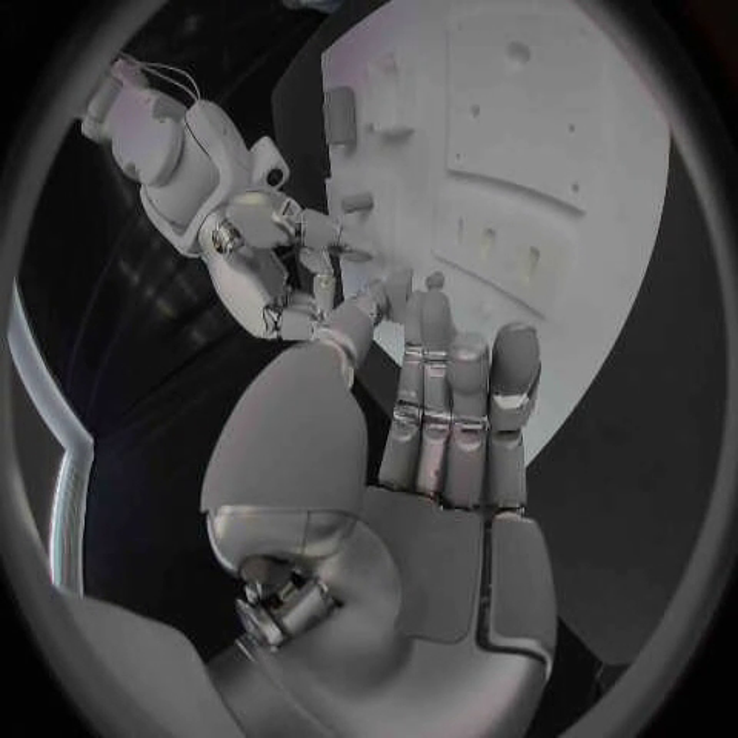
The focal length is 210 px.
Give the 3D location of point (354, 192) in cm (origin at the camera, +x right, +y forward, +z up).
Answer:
(-2.2, 25.0, 19.8)

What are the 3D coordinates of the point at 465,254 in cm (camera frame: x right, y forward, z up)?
(8.6, 16.5, 8.4)

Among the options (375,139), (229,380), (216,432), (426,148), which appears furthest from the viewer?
(229,380)

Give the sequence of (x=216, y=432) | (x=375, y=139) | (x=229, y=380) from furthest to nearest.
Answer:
(x=229, y=380)
(x=216, y=432)
(x=375, y=139)

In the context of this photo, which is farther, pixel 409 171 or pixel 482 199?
pixel 409 171

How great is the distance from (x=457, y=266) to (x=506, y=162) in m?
0.090

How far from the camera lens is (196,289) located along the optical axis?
102.8 centimetres

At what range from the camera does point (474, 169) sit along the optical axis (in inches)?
4.80

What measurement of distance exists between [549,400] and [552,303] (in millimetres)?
71

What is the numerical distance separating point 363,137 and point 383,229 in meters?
0.104

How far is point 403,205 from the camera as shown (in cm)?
19.8

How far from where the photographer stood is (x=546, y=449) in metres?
0.160

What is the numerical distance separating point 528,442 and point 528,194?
0.187 meters

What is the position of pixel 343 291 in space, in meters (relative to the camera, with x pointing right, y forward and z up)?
(-0.054, 0.414, 0.130)

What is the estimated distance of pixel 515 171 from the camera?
0.320 ft

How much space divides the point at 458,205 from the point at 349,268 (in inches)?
9.07

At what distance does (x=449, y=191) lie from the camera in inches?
5.94

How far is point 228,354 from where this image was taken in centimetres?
118.4

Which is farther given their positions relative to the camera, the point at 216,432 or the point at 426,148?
the point at 216,432

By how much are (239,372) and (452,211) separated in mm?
1263

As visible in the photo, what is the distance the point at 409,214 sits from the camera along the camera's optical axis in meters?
0.198

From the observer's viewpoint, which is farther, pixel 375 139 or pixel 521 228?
pixel 375 139

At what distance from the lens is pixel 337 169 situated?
262mm
